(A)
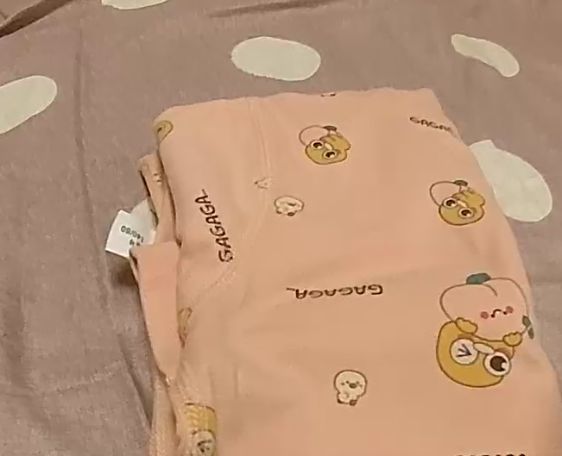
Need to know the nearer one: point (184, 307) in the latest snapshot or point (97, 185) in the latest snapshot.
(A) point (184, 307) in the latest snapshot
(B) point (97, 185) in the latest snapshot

A

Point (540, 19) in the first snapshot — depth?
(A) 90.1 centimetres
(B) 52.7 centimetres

B

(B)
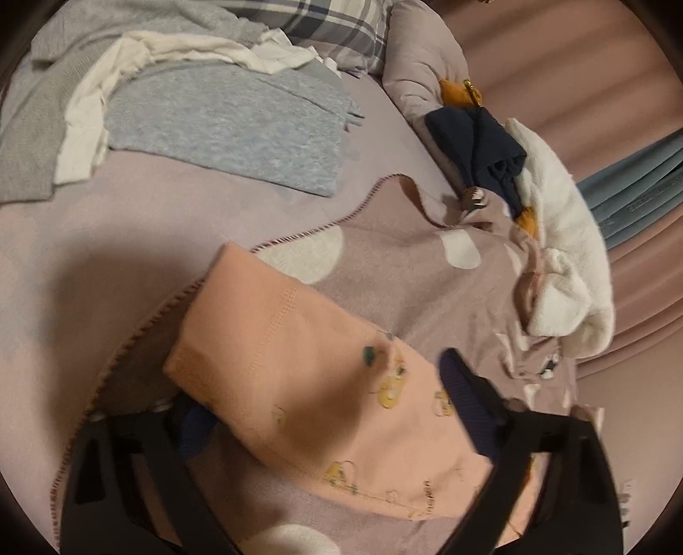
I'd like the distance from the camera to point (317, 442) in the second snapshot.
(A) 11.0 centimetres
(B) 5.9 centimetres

A

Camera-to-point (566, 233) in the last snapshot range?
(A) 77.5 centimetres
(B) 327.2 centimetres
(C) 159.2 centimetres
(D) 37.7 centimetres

D

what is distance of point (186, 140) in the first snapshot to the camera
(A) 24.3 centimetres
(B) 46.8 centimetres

A

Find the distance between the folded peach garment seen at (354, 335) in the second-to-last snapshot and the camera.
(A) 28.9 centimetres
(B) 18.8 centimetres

B

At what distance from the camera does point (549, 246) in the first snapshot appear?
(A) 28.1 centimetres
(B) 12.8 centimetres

A

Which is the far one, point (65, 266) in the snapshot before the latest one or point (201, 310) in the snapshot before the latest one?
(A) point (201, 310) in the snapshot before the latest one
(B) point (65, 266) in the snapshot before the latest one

B

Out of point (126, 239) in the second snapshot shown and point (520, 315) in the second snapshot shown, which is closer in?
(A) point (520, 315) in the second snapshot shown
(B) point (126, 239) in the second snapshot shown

B

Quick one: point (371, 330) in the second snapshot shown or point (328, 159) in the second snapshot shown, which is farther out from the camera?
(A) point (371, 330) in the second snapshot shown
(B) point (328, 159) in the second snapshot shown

B

